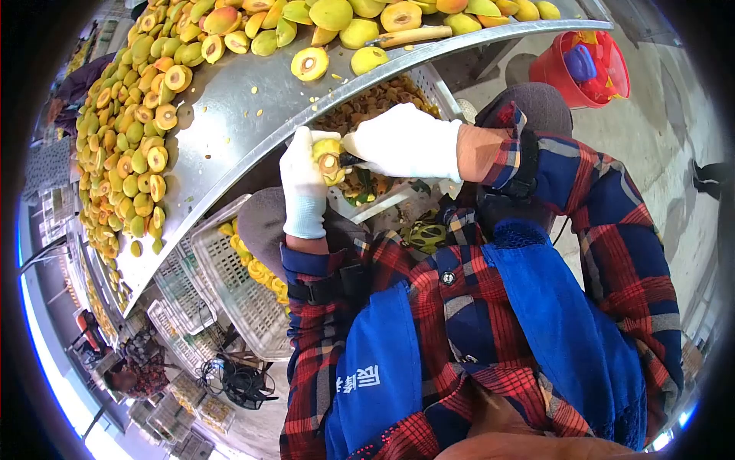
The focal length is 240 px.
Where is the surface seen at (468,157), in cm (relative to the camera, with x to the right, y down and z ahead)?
(8.9, -7.8, 21.1)

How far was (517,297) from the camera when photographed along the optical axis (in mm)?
156

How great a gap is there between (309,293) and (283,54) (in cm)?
41.2

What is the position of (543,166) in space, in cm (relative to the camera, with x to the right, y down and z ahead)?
(15.9, -6.7, 17.7)

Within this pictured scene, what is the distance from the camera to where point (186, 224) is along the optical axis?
38.7 centimetres

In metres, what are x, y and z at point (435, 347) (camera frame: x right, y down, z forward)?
(0.050, 0.097, 0.186)

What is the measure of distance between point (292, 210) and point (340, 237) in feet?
0.451

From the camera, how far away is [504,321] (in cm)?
16.2

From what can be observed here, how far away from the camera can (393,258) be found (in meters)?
0.324

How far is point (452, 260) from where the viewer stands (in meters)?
0.243

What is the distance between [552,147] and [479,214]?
0.568 feet

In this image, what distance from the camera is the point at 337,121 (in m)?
0.605

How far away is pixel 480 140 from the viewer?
204 mm

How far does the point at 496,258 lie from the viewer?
0.197 metres

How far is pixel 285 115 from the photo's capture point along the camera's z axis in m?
0.339

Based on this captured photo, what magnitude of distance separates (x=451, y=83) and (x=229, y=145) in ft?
2.160
